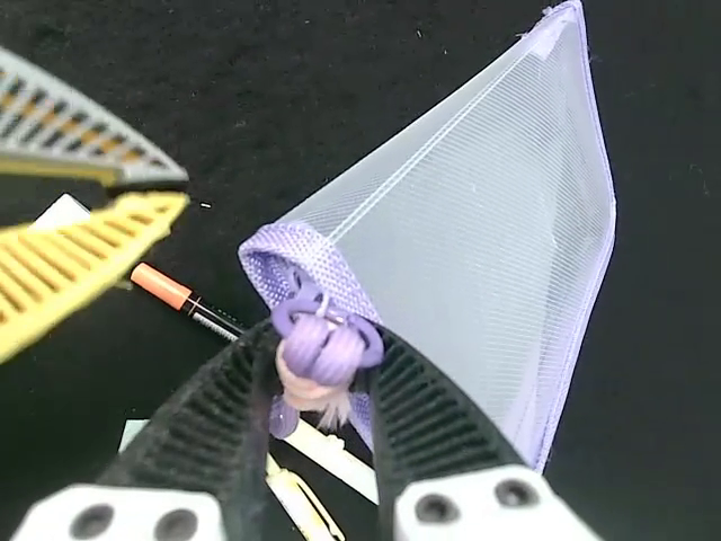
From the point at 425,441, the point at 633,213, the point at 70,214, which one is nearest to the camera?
the point at 425,441

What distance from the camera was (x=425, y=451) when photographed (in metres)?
0.090

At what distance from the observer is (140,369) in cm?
23.1

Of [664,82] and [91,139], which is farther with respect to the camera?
[664,82]

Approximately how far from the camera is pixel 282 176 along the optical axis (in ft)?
0.819

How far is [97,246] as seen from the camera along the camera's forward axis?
10.5 cm

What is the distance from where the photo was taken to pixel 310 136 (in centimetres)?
25.3

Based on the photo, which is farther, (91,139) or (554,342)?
(554,342)

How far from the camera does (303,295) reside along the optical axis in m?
0.118

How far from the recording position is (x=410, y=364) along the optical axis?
0.361 feet

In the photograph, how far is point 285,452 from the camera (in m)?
0.242

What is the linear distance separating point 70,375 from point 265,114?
5.81 inches

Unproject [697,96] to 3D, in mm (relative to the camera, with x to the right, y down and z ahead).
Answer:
(207, -102, 308)

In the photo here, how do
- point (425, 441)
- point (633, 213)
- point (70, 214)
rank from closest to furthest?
point (425, 441)
point (70, 214)
point (633, 213)

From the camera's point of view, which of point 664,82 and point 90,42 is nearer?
point 90,42

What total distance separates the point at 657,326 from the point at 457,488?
26.8 cm

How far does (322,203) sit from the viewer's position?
253mm

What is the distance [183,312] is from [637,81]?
0.927 feet

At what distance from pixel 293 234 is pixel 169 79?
0.156m

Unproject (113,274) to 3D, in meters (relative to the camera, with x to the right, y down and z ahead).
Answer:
(-0.050, 0.002, 0.107)

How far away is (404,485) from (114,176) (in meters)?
0.089

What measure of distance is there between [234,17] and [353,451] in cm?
21.6

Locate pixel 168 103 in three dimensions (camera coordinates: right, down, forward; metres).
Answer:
(-0.085, -0.074, 0.236)
